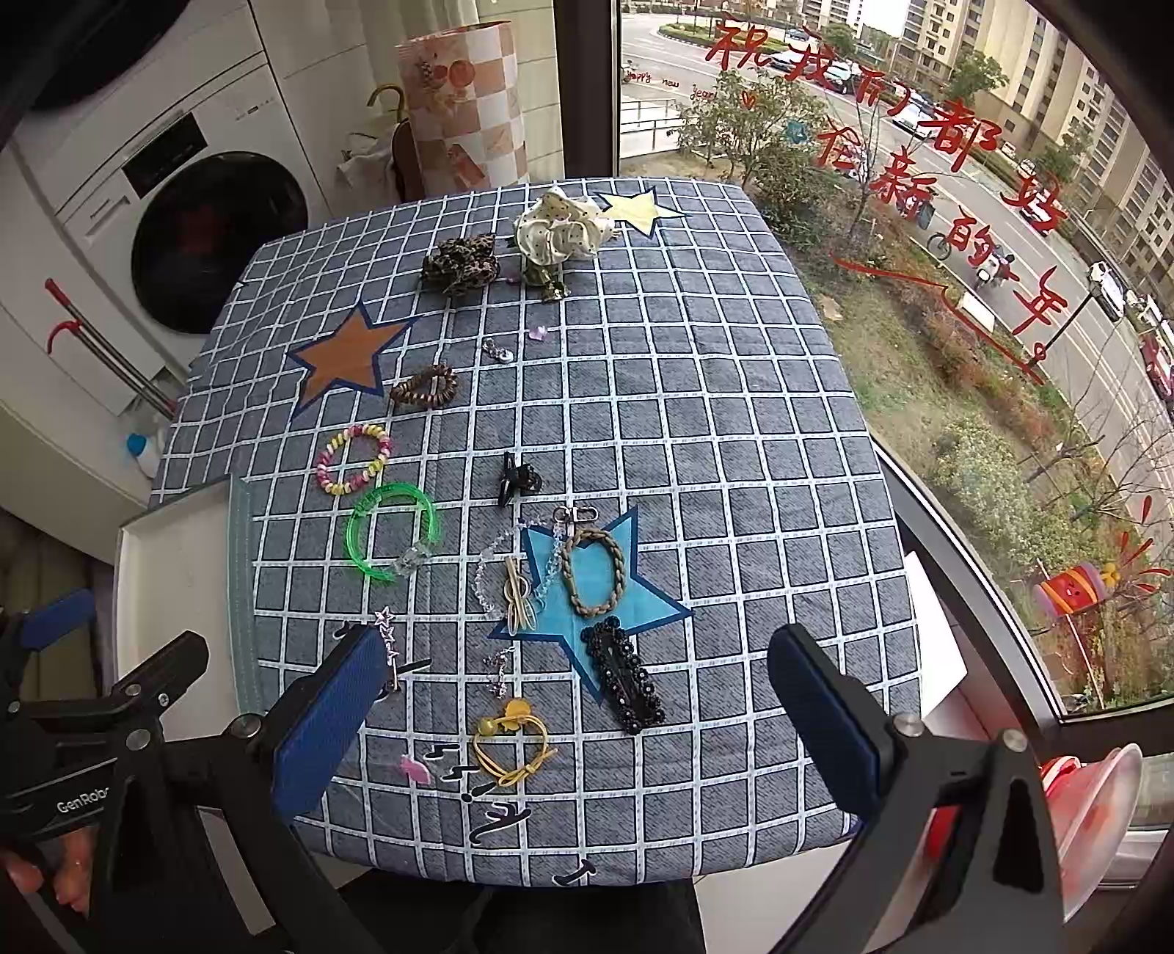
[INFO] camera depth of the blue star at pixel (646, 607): 0.306m
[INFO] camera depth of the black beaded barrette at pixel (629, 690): 0.279m
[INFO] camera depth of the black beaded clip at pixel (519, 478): 0.334m
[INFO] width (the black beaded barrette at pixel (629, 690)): 0.030m
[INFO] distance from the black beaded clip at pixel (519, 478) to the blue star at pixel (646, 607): 0.131m
